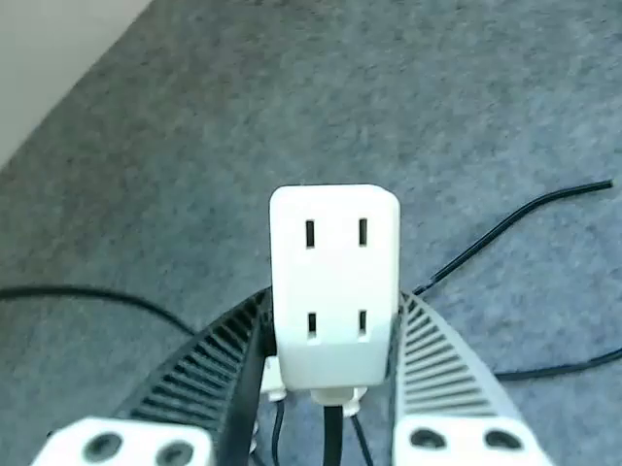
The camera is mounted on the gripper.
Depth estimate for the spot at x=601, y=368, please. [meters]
About 0.231m
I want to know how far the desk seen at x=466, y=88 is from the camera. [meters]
About 0.244m
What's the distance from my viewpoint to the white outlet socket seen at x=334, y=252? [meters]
About 0.107m
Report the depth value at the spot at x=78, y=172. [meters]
About 0.340m
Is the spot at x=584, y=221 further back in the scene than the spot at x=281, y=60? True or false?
False
